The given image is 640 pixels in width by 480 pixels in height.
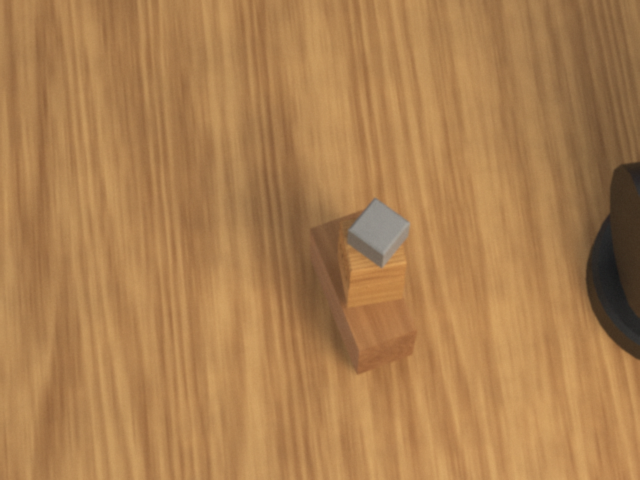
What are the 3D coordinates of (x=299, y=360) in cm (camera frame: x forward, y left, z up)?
(120.6, 1.4, -8.5)

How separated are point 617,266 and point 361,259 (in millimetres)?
192

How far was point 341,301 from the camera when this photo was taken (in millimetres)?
1157

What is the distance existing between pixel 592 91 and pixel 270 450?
36.2cm

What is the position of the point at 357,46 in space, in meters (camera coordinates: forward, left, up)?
(1.290, -0.028, 0.146)

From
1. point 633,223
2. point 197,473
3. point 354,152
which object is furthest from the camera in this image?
point 354,152

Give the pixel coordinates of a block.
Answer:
(378, 232)

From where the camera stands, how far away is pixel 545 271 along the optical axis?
4.033 feet

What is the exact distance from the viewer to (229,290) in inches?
48.15

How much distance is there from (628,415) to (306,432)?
0.737ft

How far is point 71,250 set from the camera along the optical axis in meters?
1.23

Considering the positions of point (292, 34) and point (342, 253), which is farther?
point (292, 34)

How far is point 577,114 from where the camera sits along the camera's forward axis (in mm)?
1271

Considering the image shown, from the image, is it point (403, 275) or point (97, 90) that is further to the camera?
point (97, 90)

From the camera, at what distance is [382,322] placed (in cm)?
115.2

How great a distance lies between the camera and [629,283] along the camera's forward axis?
1.14m

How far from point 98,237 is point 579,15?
1.310 ft

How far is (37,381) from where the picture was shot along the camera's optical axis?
3.936 ft
